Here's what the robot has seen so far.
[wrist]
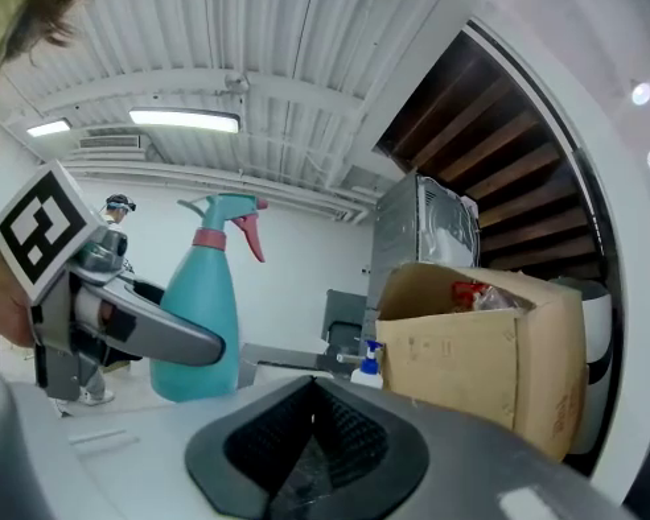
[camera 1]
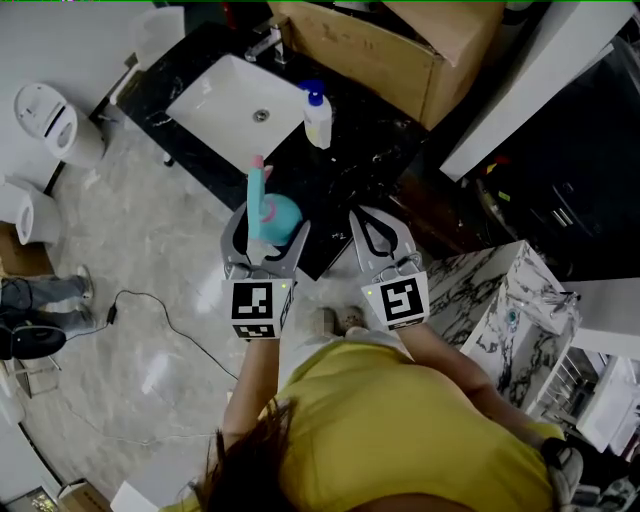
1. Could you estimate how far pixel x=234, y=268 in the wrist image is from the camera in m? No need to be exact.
About 2.4 m.
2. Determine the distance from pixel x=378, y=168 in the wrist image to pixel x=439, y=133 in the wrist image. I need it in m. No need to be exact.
Looks like 0.7 m.
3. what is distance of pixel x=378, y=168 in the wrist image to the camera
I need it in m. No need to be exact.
Around 2.0 m.
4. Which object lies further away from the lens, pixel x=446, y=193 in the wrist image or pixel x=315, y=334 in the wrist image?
I'd go with pixel x=315, y=334 in the wrist image.
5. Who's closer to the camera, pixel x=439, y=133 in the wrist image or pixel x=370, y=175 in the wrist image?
That's pixel x=439, y=133 in the wrist image.
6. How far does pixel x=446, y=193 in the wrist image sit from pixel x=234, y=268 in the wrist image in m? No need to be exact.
~2.4 m
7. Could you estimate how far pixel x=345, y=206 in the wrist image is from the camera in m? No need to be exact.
I'd estimate 2.6 m.
